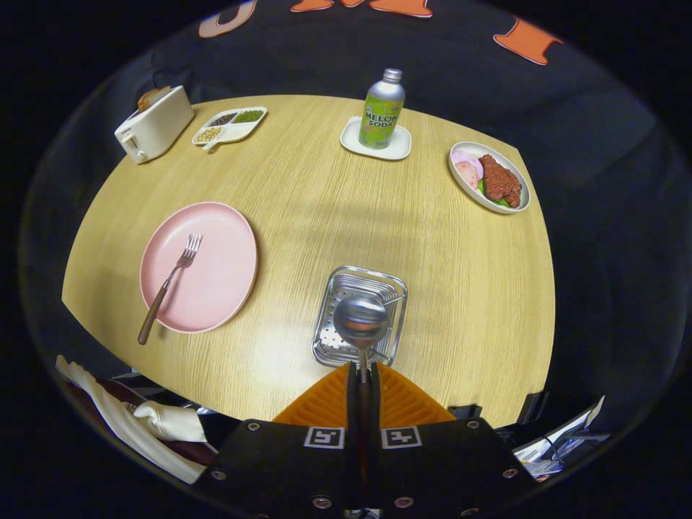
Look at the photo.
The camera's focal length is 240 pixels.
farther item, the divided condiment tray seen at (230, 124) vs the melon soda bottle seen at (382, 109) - the divided condiment tray
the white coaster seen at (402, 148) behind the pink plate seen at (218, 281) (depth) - 11.6 cm
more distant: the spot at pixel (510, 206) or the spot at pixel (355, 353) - the spot at pixel (510, 206)
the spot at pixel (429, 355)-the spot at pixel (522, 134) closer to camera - the spot at pixel (429, 355)
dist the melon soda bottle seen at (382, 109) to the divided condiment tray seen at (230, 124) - 34.0 cm
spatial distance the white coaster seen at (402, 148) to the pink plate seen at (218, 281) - 41.5 cm
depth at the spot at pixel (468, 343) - 27.8 cm
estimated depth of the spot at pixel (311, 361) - 26.0 cm
